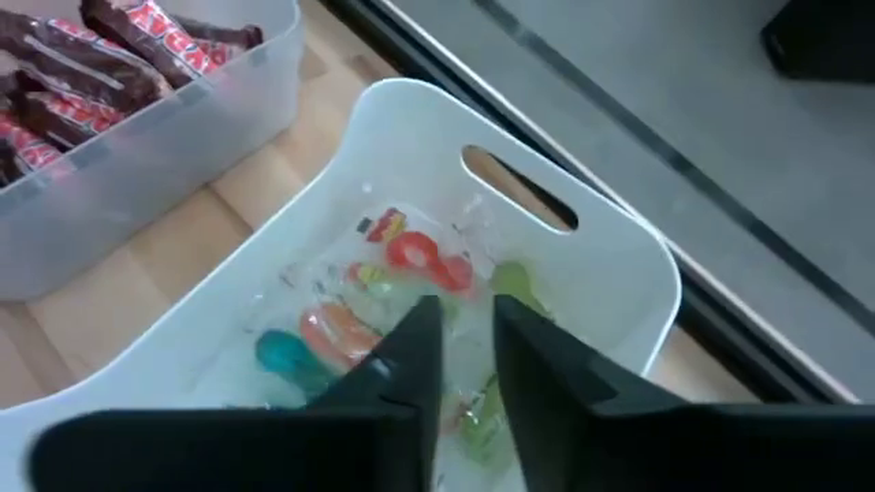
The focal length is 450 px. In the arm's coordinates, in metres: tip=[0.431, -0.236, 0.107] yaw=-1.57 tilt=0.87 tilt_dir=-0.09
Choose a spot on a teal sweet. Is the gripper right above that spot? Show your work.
Teal sweet: pixel (283, 356)
Going straight down, the gripper lands at: (433, 398)
Error right in the image ≈ -0.066 m
Error up in the image ≈ 0.012 m
Image right, in the arm's axes = (cos(yaw), sin(yaw)) = (cos(-1.57), sin(-1.57)) = (0.001, -1.000)
Image up, in the arm's axes = (-sin(yaw), cos(yaw)) = (1.000, 0.001)
Move = error right × image right + error up × image up = -0.066 × (0.001, -1.000) + 0.012 × (1.000, 0.001) = (0.012, 0.066) m
Goal = tip + move = (0.431, -0.236) + (0.012, 0.066) = (0.443, -0.170) m
Distance to move = √(0.012² + 0.066²) = 0.067 m
Lined up (within 0.02 m)? 0.067 ≥ 0.02, so no
